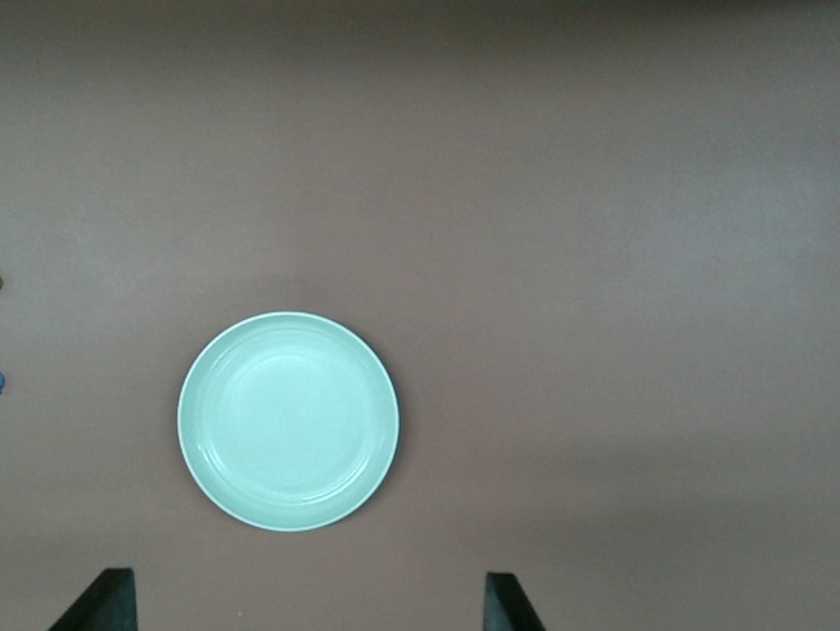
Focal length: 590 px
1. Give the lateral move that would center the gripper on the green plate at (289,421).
left by 45 mm
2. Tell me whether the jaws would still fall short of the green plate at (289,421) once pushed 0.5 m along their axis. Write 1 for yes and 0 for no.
0
